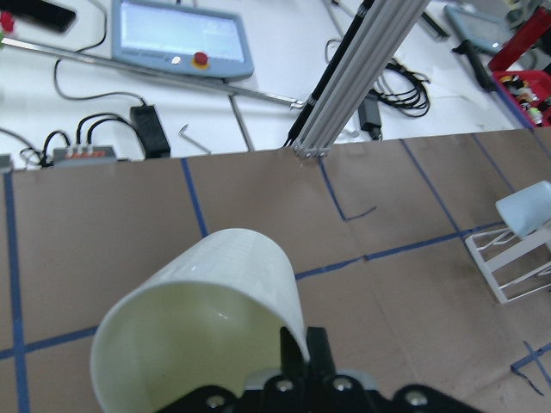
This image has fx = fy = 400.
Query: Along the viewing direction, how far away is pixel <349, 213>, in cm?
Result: Approximately 66.6 centimeters.
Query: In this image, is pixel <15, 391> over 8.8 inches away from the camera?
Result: Yes.
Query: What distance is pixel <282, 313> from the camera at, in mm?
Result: 136 millimeters, roughly.
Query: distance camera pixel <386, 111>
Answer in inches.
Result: Roughly 37.3 inches from the viewpoint.
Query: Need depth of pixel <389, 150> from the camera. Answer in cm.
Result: That's 77.4 centimeters.
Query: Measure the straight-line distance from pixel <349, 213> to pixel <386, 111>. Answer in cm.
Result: Approximately 39.4 centimeters.
